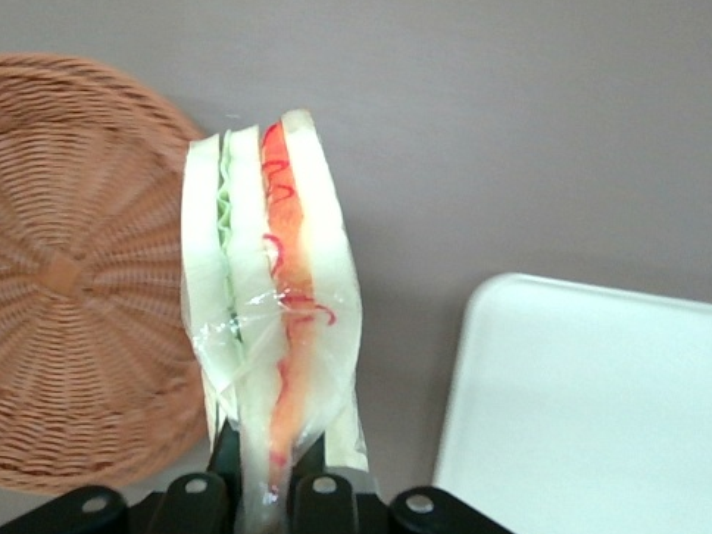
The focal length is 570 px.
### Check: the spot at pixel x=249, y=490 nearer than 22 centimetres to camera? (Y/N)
Y.

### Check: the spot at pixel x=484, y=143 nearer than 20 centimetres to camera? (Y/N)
N.

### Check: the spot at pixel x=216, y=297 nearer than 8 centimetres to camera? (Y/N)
N.

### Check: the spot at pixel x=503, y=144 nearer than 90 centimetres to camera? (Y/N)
Y.

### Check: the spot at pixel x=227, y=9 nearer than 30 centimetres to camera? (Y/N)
N.

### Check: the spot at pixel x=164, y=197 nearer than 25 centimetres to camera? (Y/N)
N.

